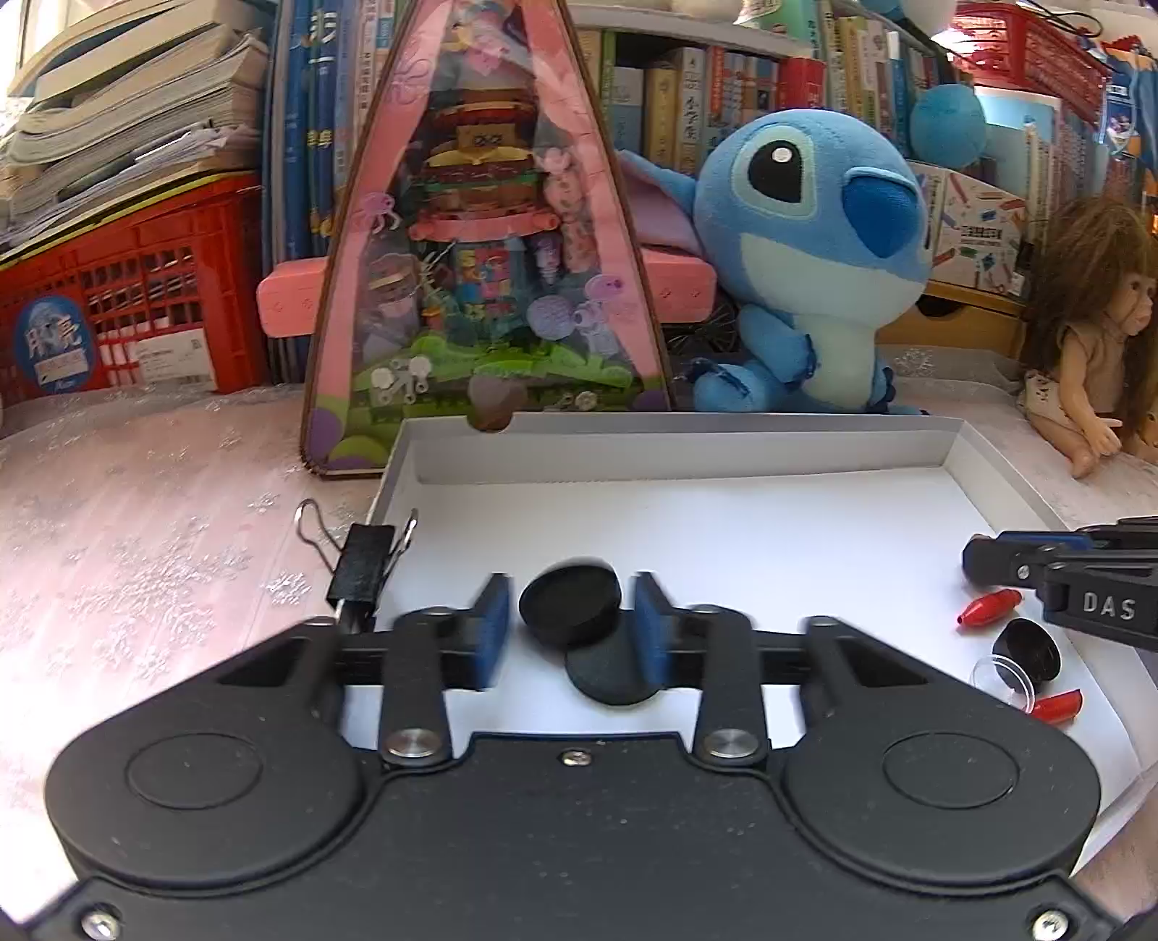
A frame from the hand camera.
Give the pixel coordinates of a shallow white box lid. (724,449)
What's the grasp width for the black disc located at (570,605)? 3.3cm
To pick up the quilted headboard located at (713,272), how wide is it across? no quilted headboard in this image
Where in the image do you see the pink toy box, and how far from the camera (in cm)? (478,239), 21.4cm
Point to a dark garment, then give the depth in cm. not visible
